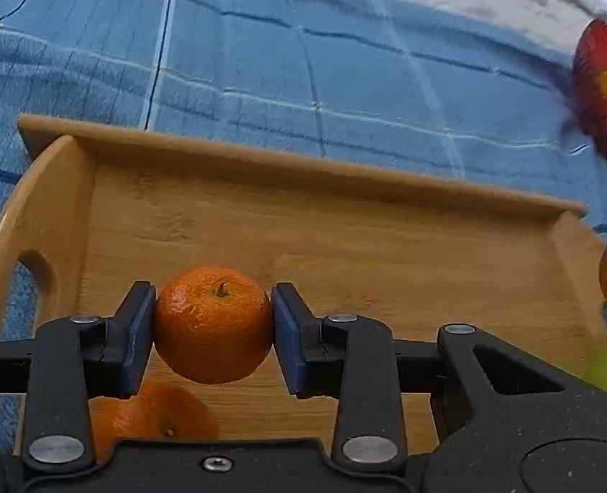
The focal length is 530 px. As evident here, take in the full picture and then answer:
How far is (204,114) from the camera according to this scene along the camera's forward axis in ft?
1.001

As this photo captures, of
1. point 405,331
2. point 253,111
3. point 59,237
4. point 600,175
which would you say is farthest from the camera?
point 600,175

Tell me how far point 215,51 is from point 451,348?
306 millimetres

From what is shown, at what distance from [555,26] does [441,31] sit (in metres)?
0.386

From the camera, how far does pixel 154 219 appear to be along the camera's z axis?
9.54 inches

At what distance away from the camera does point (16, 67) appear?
262mm

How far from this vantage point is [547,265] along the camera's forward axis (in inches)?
12.84

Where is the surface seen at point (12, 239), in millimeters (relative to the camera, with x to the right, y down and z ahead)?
(-105, 0, 175)

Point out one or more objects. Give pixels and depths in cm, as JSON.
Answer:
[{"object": "mandarin", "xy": [214, 323], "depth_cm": 13.5}, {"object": "wooden tray", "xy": [327, 187], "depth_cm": 28.8}]

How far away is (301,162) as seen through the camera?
0.279 m

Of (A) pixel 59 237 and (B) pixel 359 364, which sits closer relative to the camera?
(B) pixel 359 364

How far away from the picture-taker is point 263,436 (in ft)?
0.655

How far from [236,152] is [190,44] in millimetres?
124

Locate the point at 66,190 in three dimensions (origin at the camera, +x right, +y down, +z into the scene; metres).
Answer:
(-0.104, -0.023, 0.218)

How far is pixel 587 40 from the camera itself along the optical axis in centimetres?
48.6

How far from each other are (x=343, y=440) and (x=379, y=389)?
0.015 m

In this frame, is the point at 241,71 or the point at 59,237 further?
the point at 241,71

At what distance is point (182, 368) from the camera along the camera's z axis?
0.141 m
